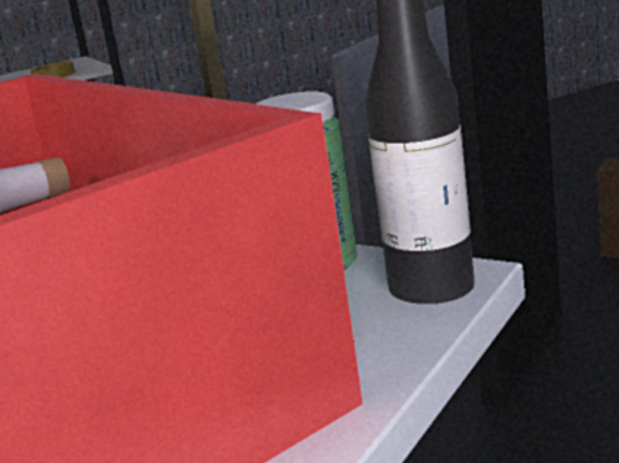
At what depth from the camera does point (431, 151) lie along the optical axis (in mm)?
534

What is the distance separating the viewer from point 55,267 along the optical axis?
0.336 m

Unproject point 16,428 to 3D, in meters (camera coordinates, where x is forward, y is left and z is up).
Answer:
(0.341, 0.123, -0.084)

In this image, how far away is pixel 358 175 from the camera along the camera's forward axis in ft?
8.410

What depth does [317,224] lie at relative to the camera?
16.78 inches

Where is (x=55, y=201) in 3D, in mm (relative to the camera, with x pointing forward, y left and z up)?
(337, 107, 12)

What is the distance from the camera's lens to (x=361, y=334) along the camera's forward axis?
0.547m

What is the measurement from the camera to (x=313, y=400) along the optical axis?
0.450 m

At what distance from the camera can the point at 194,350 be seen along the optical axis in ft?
1.287

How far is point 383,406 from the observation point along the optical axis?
47.1cm

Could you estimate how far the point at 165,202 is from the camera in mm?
364

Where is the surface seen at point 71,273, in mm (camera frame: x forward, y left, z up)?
(342, 101, -18)
